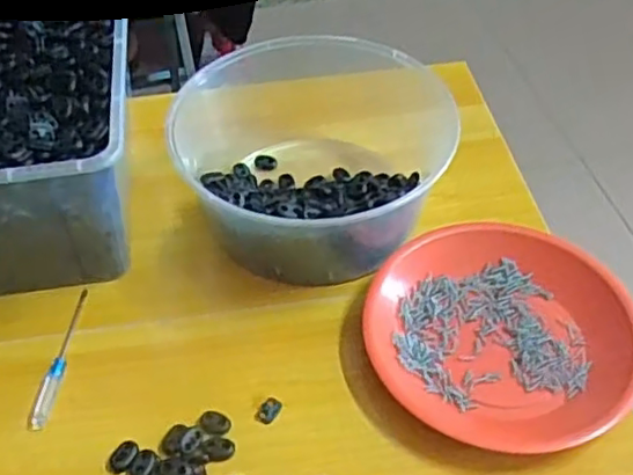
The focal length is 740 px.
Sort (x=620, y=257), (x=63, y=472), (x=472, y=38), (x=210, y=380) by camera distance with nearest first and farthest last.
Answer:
(x=63, y=472)
(x=210, y=380)
(x=620, y=257)
(x=472, y=38)

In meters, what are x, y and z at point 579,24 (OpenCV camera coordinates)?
(0.658, -0.532, 1.853)

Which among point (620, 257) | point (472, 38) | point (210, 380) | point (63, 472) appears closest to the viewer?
point (63, 472)

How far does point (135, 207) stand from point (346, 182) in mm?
196

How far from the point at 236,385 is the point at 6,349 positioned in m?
0.183

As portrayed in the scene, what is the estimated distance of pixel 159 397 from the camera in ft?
1.752

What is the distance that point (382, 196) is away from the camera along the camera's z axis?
1.973ft

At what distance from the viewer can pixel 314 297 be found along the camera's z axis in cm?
59.5

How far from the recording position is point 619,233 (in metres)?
1.325

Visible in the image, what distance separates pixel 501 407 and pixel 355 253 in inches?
6.09

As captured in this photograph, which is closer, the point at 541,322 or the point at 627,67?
the point at 541,322

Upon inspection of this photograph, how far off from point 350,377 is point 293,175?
0.716 ft

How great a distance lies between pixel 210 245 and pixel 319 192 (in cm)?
10.5

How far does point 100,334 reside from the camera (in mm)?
572

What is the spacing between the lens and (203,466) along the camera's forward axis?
49.0 cm

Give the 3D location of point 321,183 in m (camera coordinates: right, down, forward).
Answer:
(0.004, -0.049, 0.668)

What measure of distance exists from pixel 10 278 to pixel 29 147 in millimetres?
108

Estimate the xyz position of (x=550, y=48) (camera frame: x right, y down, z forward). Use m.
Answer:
(0.587, -0.475, 1.858)

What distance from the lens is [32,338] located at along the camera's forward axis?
0.572 meters

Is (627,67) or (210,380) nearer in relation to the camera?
(210,380)

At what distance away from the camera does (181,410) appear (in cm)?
52.6

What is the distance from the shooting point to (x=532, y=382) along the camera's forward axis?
1.726 ft

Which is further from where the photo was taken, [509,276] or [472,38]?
[472,38]
